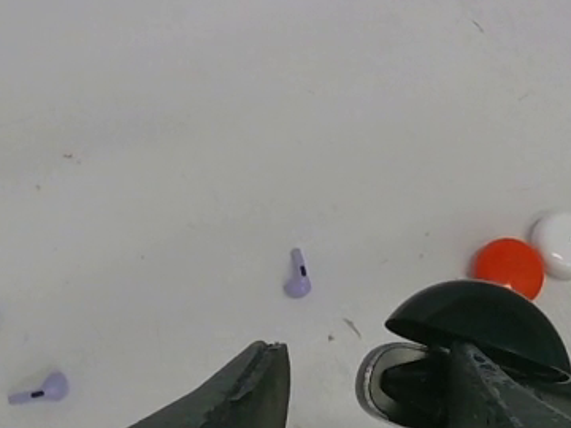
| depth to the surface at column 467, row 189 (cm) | 44.3 |
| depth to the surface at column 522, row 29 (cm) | 49.7 |
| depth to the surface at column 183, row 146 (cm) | 43.9 |
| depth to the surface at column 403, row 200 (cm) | 43.7 |
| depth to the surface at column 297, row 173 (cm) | 43.8 |
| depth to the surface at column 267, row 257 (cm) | 41.5 |
